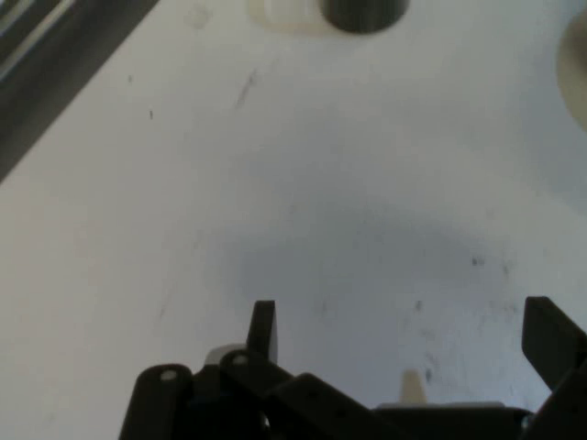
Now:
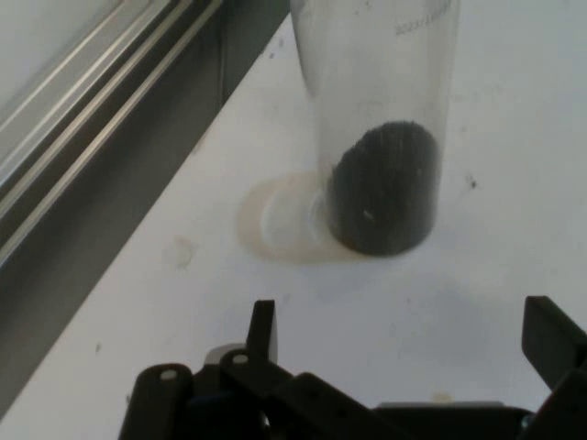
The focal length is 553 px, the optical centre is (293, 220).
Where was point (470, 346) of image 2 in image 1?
[409, 100]
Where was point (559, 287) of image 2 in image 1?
[486, 66]
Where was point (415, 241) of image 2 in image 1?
[386, 23]
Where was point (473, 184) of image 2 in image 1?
out of view
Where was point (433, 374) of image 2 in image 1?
[377, 116]
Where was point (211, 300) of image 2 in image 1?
[219, 53]
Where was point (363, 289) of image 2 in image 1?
[339, 56]
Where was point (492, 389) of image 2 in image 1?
[417, 127]
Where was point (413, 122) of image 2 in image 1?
out of view
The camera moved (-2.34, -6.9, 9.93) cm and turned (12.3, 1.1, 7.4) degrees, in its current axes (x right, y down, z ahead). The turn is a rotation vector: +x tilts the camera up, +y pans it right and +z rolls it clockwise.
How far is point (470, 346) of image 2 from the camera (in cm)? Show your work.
In image 1: (409, 100)
Lens distortion: small
Without the rotation = (409, 100) rotated by (-12.3, -1.1, -7.4) degrees = (387, 208)
Shift in y = 208 - 346 = -138 px
Pixels from centre = 208 - 220 = -12 px
Depth = (focal length * move down - pixels from centre * move ahead) / shift = (553 * (-6.9) - (-12) * 9.93) / (-138) = (-3815.7 - (-119.16)) / (-138) = -3696.54 / (-138) = 26.8 cm
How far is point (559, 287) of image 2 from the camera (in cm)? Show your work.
In image 1: (486, 66)
Lens distortion: small
Without the rotation = (486, 66) rotated by (-12.3, -1.1, -7.4) degrees = (454, 167)
Shift in y = 167 - 287 = -120 px
Pixels from centre = 167 - 220 = -53 px
Depth = (focal length * move down - pixels from centre * move ahead) / shift = (553 * (-6.9) - (-53) * 9.93) / (-120) = (-3815.7 - (-526.29)) / (-120) = -3289.41 / (-120) = 27.4 cm
